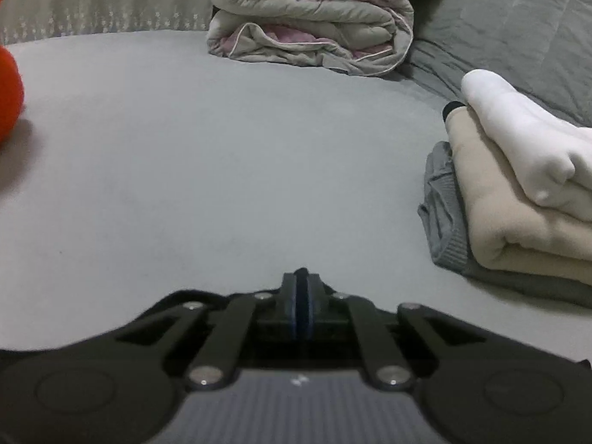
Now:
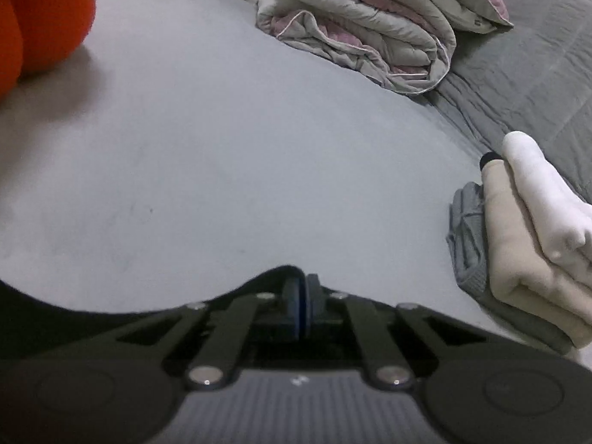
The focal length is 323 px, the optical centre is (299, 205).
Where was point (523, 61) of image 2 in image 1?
[485, 5]
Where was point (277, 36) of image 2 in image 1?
[229, 56]
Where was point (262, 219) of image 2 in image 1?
[172, 240]
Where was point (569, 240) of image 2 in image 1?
[552, 172]
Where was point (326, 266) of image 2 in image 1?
[242, 275]
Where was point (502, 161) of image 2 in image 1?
[464, 107]
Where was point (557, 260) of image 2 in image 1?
[547, 201]
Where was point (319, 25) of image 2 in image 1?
[267, 33]
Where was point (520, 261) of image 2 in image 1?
[499, 215]
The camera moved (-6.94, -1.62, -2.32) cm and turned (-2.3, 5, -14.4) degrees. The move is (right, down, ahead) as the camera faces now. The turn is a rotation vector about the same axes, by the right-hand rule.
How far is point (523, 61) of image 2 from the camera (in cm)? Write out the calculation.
Same point in image 1: (485, 5)
Lens distortion: too large to triangulate
Estimated depth ≈ 65.9 cm
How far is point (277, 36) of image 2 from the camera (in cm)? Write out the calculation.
Same point in image 1: (229, 56)
Lens distortion: too large to triangulate
Estimated depth ≈ 63.5 cm
